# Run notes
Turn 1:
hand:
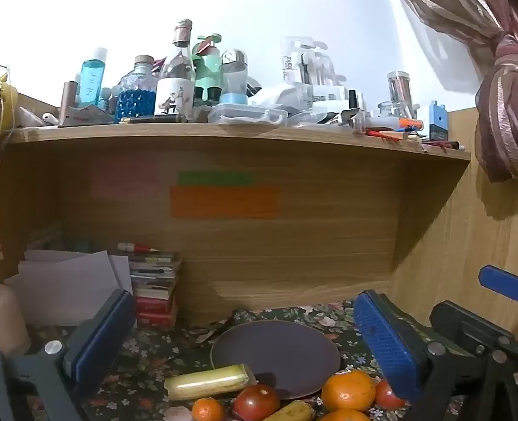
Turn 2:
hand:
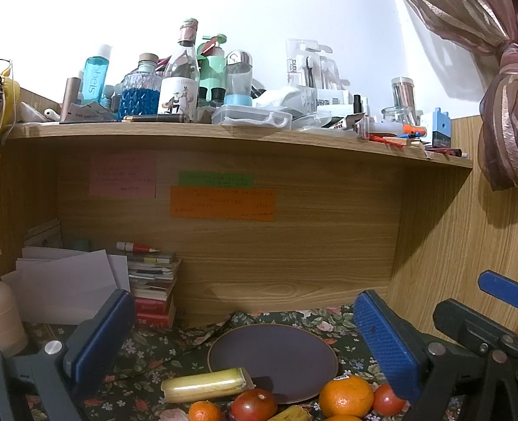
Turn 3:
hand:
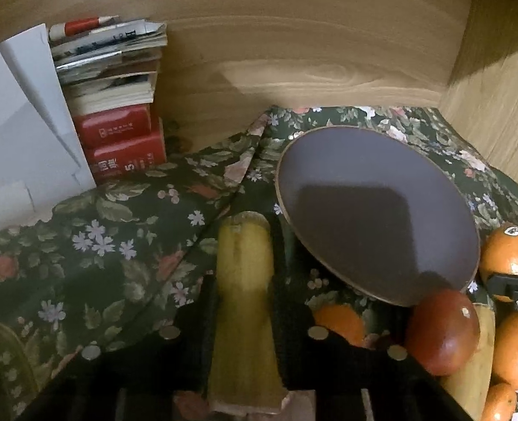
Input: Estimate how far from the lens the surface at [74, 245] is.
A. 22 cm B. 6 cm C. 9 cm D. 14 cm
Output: D
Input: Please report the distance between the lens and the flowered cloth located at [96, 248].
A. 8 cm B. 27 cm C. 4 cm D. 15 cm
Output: D
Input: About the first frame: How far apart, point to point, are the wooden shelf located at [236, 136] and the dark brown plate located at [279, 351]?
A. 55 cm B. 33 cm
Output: B
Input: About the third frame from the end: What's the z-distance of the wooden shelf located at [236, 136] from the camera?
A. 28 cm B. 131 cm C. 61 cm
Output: A
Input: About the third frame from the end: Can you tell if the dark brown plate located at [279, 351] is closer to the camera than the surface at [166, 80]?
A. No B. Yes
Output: A
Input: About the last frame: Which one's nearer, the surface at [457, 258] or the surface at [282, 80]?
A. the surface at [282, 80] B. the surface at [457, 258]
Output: B
